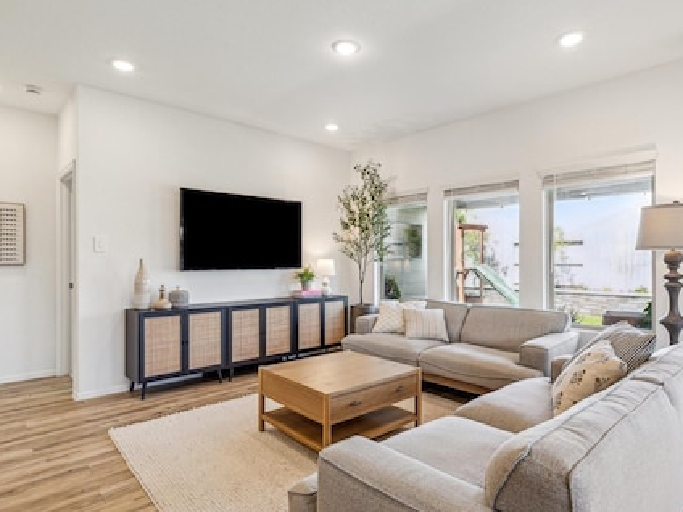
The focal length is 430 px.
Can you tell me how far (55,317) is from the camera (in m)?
4.55

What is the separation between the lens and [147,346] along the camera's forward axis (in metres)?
3.79

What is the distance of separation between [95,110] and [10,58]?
2.16 feet

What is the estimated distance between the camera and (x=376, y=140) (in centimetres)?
537

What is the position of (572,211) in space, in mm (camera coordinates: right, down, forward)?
(2069, -391, 3760)

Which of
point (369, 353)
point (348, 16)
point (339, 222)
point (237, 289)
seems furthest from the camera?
point (339, 222)

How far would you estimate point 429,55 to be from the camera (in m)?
3.13

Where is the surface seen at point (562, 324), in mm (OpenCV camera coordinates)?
(1861, 576, 3506)

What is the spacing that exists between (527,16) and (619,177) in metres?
1.63

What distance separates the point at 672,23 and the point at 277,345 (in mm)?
4097

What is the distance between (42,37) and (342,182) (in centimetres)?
342

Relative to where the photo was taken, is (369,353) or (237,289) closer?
(369,353)

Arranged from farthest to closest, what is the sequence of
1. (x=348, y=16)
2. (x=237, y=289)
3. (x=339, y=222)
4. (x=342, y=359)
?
1. (x=339, y=222)
2. (x=237, y=289)
3. (x=342, y=359)
4. (x=348, y=16)

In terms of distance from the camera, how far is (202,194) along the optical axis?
4.42 m

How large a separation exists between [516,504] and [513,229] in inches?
142

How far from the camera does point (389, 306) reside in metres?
4.38

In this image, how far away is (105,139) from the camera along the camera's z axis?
156 inches

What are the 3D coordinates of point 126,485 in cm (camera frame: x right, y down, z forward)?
(-113, 122, 233)

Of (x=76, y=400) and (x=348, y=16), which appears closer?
(x=348, y=16)

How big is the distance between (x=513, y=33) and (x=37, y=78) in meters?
3.67

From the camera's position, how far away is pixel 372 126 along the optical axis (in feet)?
15.8

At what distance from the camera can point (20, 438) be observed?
2.96 metres
